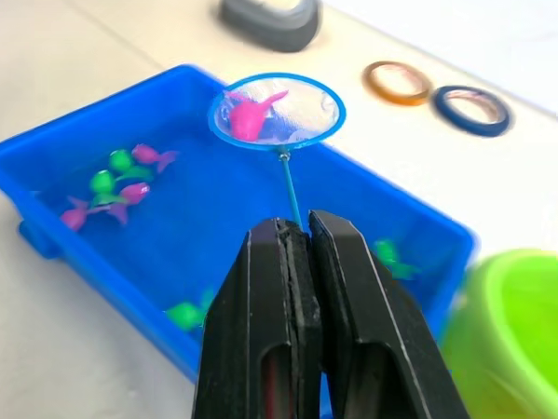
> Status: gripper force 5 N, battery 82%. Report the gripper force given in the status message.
The gripper force is 5 N.
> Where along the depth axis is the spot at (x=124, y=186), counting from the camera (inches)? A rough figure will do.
12 in
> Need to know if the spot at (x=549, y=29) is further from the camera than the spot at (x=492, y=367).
yes
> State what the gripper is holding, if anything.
It is holding the handle of a small blue net.
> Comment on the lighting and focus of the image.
Brightly lit, with a blurry background.
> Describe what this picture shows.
A dark gripper holds a small blue-rimmed net with a pink toy in it over a blue tray of pink and green toys, with rolls of tape and a bright green container nearby on a pale surface.
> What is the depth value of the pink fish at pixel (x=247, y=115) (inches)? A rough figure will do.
8 in
